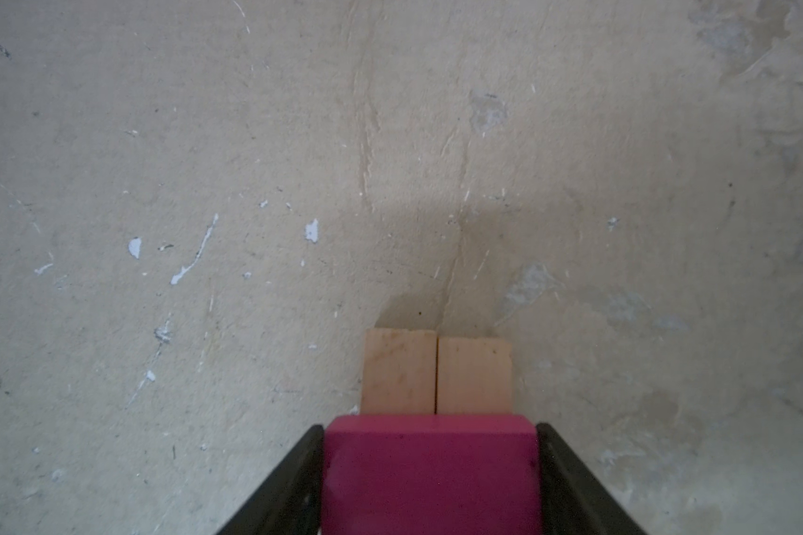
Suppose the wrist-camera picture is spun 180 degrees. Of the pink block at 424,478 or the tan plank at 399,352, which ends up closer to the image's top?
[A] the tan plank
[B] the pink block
B
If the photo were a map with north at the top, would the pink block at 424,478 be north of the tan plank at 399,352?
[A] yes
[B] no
B
